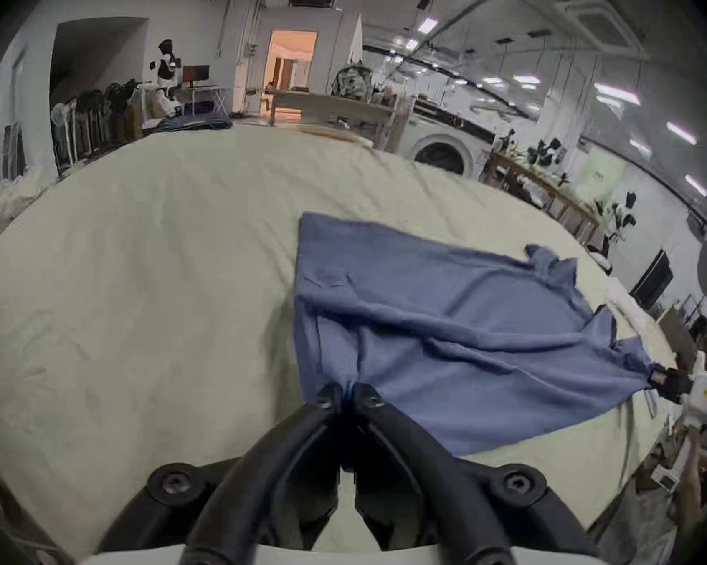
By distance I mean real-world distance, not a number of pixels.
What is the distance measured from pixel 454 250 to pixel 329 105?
1.356 m

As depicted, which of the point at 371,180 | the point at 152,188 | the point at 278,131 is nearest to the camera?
the point at 152,188

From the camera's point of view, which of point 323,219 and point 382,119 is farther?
point 382,119

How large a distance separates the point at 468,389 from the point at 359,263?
17.8 centimetres

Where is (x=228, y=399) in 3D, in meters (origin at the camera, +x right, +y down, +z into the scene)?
(-0.092, 0.088, 0.148)

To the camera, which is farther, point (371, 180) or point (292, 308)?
point (371, 180)

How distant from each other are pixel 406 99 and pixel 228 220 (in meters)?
1.478

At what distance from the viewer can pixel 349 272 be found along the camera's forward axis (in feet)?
0.844

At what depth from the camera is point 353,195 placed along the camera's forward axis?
0.425 m

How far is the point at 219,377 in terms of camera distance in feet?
0.509

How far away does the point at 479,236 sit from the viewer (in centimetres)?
45.5

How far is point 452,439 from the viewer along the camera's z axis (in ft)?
0.467

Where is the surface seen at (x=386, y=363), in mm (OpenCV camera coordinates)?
(24, 60, 167)

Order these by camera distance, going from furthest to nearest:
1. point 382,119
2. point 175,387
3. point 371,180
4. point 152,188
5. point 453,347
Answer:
point 382,119
point 371,180
point 152,188
point 453,347
point 175,387

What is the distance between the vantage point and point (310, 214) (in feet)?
1.068

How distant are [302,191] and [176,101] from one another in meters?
3.709

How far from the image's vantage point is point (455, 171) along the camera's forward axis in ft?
4.601

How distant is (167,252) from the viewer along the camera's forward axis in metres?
0.216

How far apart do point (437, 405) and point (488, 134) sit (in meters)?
1.663

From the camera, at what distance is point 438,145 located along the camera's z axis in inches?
50.35

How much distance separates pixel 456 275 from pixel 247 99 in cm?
674.2

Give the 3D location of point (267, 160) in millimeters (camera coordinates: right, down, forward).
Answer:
(-192, -277, 470)
